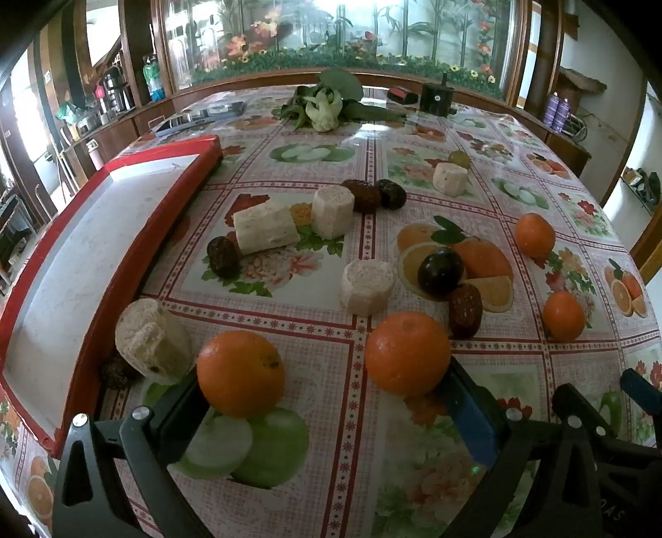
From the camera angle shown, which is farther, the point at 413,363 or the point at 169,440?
the point at 413,363

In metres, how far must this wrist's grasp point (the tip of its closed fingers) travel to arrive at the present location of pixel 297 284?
0.039

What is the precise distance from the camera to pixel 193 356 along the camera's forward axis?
0.113 m

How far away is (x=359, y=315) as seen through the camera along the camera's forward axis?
0.416 feet

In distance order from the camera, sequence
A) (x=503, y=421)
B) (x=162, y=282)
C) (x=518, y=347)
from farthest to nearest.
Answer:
(x=162, y=282) → (x=518, y=347) → (x=503, y=421)

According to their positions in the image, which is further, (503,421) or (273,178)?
(273,178)

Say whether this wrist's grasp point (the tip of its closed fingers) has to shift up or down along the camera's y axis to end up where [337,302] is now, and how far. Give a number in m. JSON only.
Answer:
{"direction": "up", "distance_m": 0.026}

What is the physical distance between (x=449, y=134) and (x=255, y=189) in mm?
292

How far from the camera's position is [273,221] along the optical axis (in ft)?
0.446

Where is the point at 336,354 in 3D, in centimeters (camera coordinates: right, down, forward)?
(0.5, 3.2, 11.5)

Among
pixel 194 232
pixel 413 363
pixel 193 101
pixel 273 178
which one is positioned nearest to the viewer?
pixel 413 363

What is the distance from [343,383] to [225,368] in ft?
0.173

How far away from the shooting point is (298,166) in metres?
0.213

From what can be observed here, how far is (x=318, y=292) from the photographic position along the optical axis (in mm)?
135

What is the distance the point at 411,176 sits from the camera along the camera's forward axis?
8.10 inches

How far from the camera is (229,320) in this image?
0.410 ft

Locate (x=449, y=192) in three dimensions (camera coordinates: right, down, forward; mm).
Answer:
(104, -79, 188)

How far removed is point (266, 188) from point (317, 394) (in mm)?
160

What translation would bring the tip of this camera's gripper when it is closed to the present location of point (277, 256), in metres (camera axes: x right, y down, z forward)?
(-0.030, -0.052, 0.019)

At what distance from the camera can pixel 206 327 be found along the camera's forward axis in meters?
0.122

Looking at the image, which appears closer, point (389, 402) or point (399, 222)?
point (389, 402)

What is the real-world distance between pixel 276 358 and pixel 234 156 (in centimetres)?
23.4

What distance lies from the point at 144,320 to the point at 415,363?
11.7 cm

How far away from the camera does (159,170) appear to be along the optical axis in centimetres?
22.9

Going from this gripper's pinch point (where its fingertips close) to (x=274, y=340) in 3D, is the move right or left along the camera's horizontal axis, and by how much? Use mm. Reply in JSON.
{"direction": "left", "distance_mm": 25}

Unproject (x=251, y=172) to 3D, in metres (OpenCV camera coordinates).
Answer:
(-0.070, -0.104, 0.211)

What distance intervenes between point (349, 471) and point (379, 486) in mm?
15
